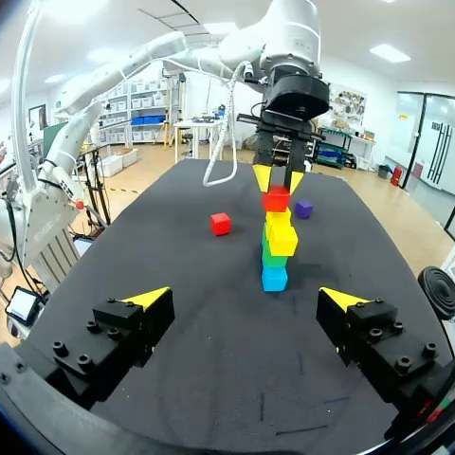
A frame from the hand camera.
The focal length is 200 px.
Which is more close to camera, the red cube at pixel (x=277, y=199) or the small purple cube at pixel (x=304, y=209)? red cube
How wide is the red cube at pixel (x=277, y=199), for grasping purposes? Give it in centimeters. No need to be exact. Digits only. 4
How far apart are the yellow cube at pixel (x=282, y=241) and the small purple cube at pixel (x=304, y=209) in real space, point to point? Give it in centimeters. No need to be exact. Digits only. 23
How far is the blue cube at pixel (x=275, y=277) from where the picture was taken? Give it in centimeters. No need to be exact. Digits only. 27
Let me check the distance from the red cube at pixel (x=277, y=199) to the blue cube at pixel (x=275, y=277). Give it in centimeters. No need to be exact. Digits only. 11
